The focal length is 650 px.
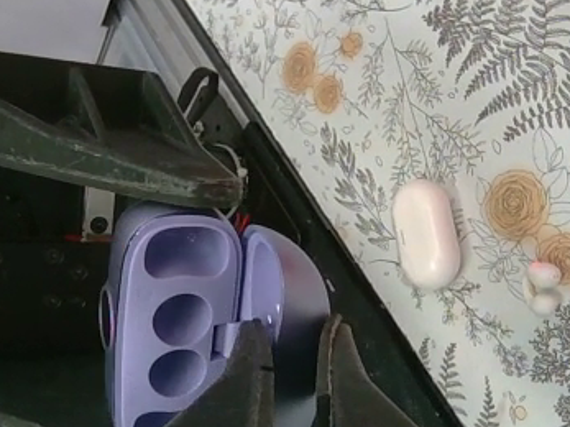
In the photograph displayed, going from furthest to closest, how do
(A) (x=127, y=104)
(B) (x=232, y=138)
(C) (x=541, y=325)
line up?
(B) (x=232, y=138) > (C) (x=541, y=325) > (A) (x=127, y=104)

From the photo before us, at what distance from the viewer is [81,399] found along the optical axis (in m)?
0.18

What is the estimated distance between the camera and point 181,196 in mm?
142

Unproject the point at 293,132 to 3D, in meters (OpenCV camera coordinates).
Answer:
(0.007, -0.063, 0.509)

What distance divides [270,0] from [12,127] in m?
0.41

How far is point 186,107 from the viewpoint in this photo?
60.4 centimetres

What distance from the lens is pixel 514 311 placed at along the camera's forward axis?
356 mm

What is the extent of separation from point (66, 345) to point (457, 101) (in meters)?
0.28

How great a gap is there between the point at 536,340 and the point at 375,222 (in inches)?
5.37

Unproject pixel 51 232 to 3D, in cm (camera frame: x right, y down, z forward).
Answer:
(-7.8, 0.6, 21.9)

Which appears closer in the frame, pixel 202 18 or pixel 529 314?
pixel 529 314

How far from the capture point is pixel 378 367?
431mm

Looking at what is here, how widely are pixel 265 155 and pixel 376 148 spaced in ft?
0.39

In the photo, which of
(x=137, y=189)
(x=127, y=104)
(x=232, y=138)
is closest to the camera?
(x=137, y=189)

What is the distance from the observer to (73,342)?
0.701ft

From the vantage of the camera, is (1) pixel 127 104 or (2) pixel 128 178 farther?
(1) pixel 127 104

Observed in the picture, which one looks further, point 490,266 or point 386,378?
point 386,378

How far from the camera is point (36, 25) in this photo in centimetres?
72.5

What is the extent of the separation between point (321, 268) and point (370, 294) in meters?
0.05

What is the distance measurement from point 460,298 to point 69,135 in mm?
288

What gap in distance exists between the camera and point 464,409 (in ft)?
1.24

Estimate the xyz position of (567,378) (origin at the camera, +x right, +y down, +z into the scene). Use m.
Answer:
(0.150, 0.087, 0.331)

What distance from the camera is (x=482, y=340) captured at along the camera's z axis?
37.2 centimetres
